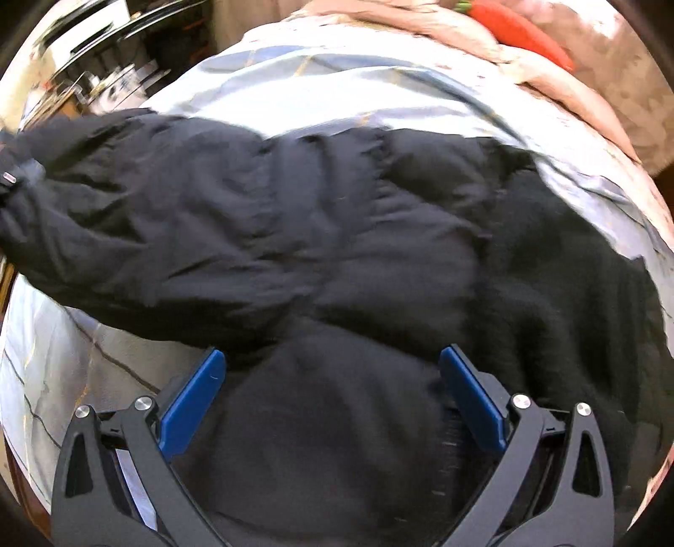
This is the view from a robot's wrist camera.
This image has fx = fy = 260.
Input: Need the closer of the spot at (476, 165) and the spot at (465, 248) to the camera. Reply in plain English.
Output: Pretty sure it's the spot at (465, 248).
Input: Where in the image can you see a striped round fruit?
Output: The camera can't see the striped round fruit from here.
